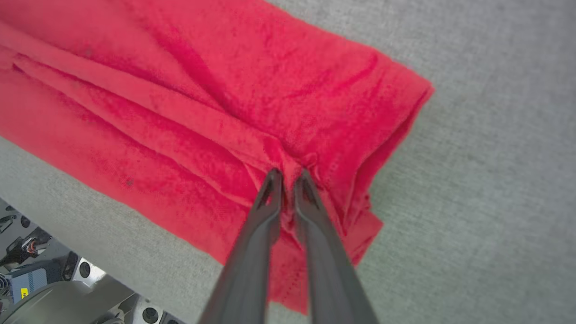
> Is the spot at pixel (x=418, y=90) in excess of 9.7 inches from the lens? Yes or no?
no
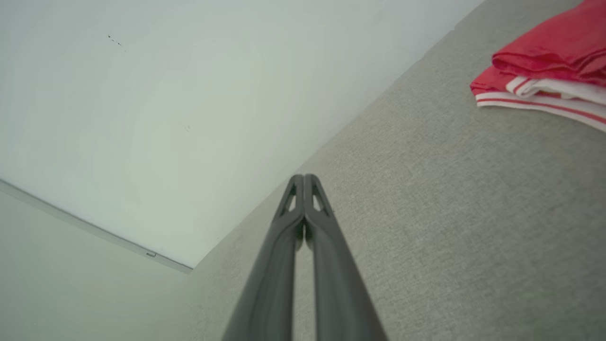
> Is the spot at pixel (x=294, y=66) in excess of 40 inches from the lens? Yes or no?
no
